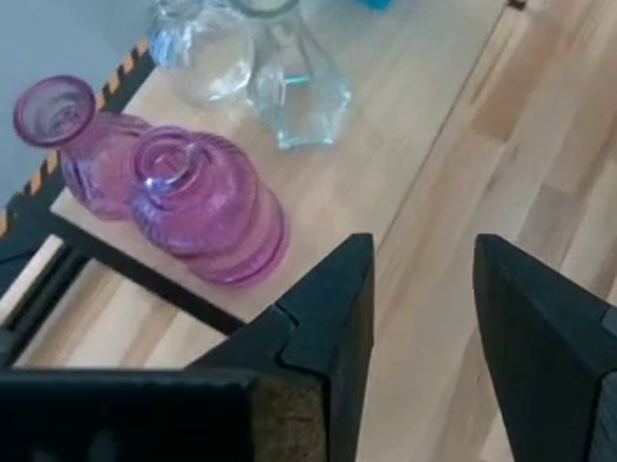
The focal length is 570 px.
Splitting the image with a vertical line between the ribbed pink vase seen at (208, 215) and the knobbly pink vase seen at (60, 122), is the knobbly pink vase seen at (60, 122) in the left or right part? -> left
If the image were rotated 180 degrees, which side of the knobbly pink vase seen at (60, 122) would the ribbed pink vase seen at (208, 215) be on, right or left? -> left
